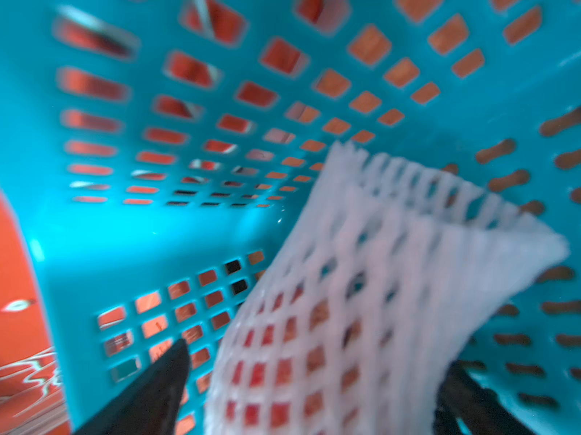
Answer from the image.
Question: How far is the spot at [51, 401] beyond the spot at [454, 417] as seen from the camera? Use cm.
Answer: about 46.4 cm

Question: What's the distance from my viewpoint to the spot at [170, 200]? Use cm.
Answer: about 9.7 cm

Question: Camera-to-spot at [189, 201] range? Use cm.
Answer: about 10.2 cm

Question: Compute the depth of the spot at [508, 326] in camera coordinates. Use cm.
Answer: about 7.7 cm

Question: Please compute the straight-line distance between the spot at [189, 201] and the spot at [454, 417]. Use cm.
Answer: about 11.0 cm

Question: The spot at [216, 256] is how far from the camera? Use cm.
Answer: about 13.2 cm

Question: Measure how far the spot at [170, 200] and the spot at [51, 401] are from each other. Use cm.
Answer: about 71.0 cm

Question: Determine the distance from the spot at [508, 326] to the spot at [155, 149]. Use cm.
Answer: about 11.8 cm

